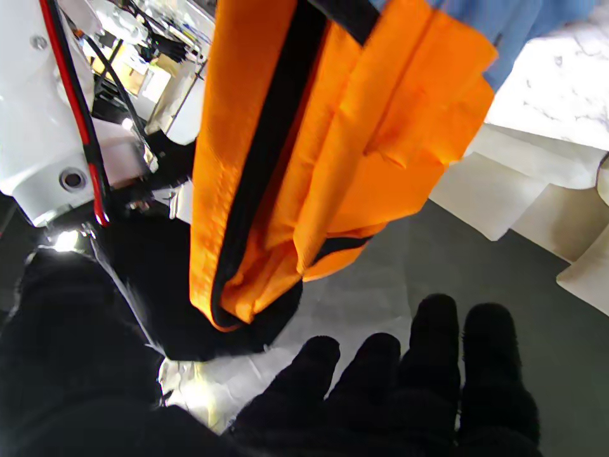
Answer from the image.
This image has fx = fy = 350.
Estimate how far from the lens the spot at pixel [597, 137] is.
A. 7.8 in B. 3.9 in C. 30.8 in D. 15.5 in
D.

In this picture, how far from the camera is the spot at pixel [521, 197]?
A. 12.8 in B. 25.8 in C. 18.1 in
B.

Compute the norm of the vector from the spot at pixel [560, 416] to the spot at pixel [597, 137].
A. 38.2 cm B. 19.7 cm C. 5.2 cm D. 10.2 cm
A.

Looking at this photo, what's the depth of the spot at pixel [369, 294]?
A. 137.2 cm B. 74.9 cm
B.

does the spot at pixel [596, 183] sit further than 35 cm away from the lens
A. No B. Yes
B.

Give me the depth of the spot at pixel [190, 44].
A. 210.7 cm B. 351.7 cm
A.

